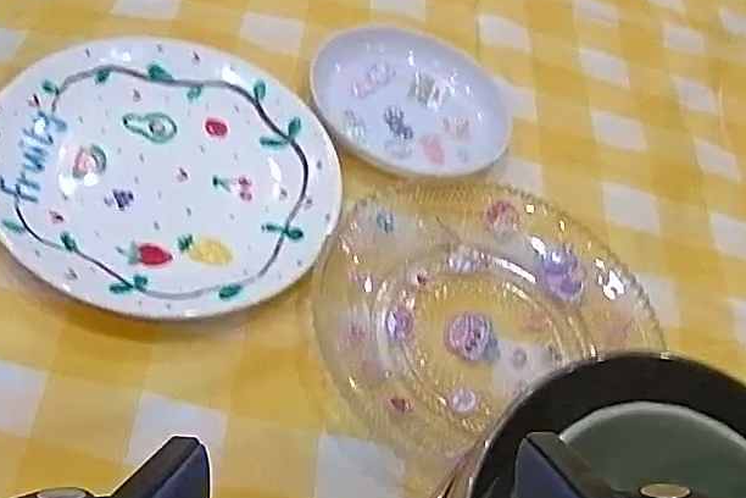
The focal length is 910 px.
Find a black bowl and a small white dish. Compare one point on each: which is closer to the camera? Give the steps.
Black bowl: pixel (663, 382), depth ≈ 23.7 cm
Small white dish: pixel (410, 101), depth ≈ 43.6 cm
Depths: 23.7 < 43.6
Closer: black bowl
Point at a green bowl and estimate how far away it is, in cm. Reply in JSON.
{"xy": [675, 461], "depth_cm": 23.4}
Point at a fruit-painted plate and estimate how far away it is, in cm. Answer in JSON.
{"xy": [157, 181], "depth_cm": 35.7}
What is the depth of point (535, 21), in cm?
52.1
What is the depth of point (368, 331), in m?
0.342
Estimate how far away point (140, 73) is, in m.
0.390
